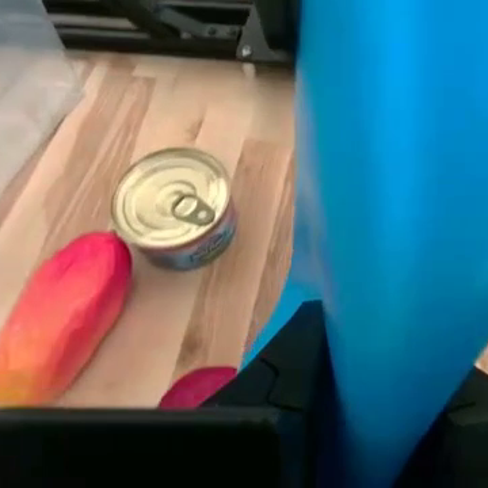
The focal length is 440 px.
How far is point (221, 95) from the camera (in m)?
0.451
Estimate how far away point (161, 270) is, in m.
0.349
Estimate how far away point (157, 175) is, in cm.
33.5
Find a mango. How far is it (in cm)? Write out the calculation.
Location: (68, 305)
Edges: (20, 294), (98, 346)
Apparent size = sqrt((98 - 20)^2 + (346 - 294)^2) = 94 px
Actual size ≈ 6.5 cm
Distance from the camera = focal length * actual size / apparent size = 440 * 6.5 / 94 = 30.4 cm
